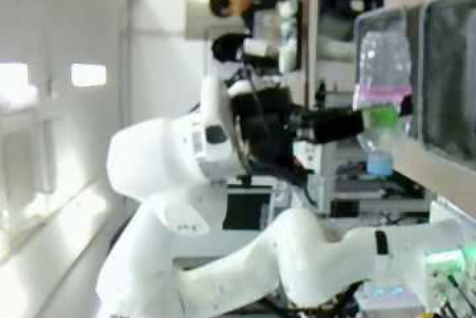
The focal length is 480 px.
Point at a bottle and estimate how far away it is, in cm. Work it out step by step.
Pixel: (381, 90)
Edge pixels: (355, 99), (401, 104)
Span in the image = √((401 - 355)² + (104 - 99)²) = 46 px
Physical span ≈ 5.3 cm
Depth = focal length × physical span / span in the image = 480 × 5.3 / 46 = 55.3 cm
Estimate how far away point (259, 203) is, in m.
3.23
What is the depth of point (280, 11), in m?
2.69
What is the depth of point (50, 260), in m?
3.15
